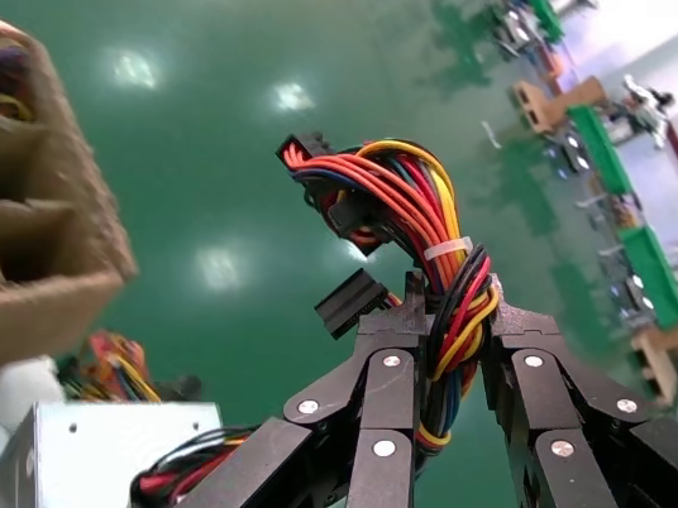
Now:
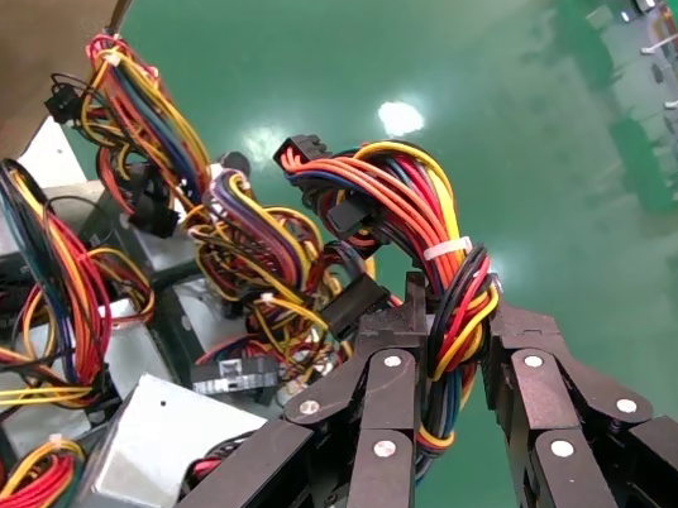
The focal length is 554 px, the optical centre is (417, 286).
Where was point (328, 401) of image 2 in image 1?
on the gripper
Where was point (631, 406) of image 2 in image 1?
on the gripper
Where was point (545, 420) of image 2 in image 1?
on the gripper
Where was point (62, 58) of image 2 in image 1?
[67, 322]
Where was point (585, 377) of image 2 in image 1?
on the gripper
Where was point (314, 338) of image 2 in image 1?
out of view
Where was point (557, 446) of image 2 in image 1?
on the gripper
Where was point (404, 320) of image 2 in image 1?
on the gripper
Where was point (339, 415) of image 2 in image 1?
on the gripper
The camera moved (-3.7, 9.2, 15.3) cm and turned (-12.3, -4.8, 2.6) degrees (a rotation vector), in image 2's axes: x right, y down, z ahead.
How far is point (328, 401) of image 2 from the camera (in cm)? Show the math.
In image 1: it moves with the camera, so can't triangulate
Depth ≈ 10.3 cm
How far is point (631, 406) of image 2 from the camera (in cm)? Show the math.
In image 1: it moves with the camera, so can't triangulate
Depth ≈ 9.9 cm
